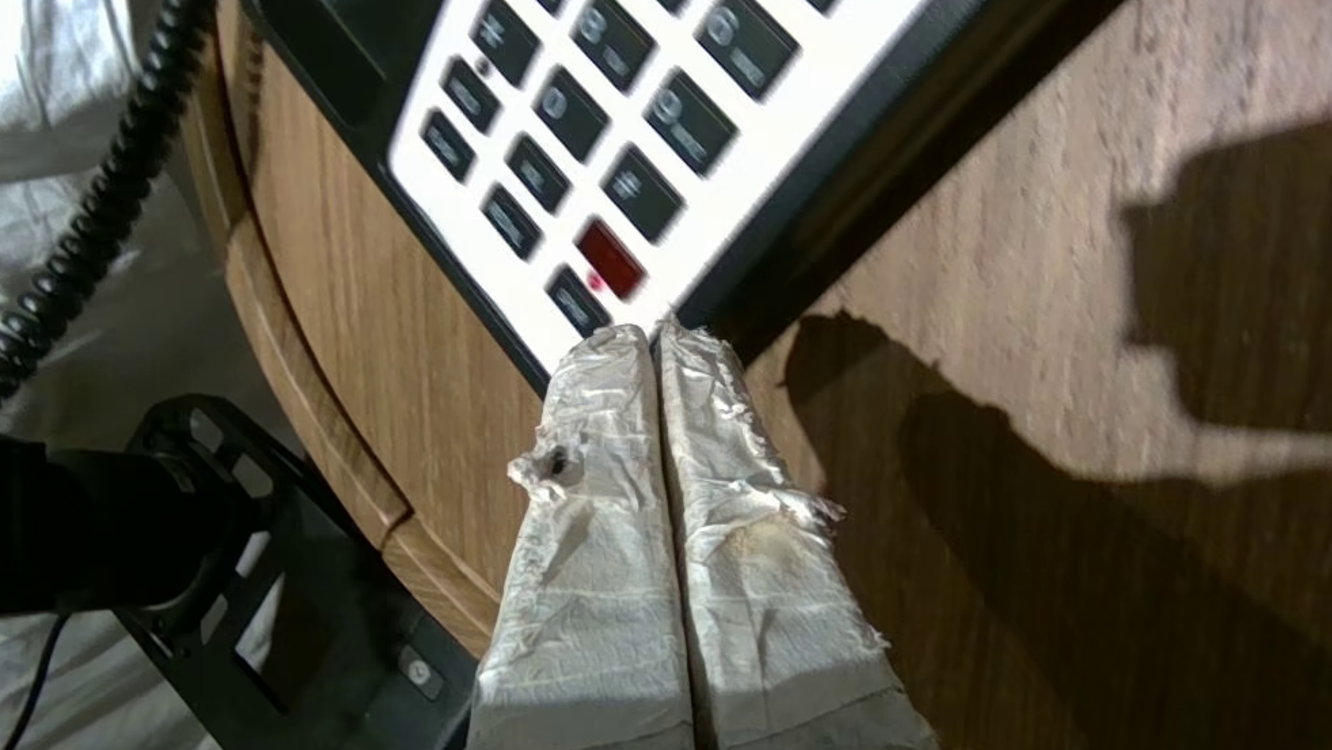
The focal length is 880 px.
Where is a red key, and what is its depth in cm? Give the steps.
Pixel: (608, 258)
Edge pixels: (585, 231), (635, 290)
Span in pixels = √((635 - 585)² + (290 - 231)²) = 77 px
Actual span ≈ 1.4 cm
Depth = focal length · actual span / span in pixels = 880 · 1.4 / 77 = 16.0 cm
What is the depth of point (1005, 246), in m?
0.152
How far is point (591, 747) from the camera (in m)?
0.071
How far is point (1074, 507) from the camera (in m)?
0.156
